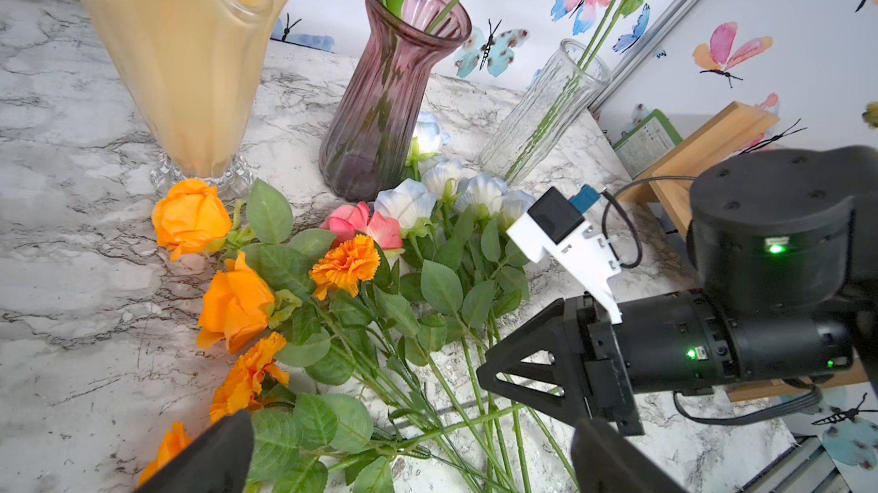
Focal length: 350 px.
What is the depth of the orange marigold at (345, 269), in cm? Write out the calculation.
True size ≈ 6.7 cm
Opposite edges: (317, 297), (374, 243)
Size in the image = √((374 − 317)² + (297 − 243)²) = 79 px
Depth = focal length × true size / size in the image = 350 × 6.7 / 79 = 29.7 cm
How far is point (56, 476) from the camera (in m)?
0.231
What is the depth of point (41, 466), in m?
0.230
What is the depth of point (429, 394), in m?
0.350
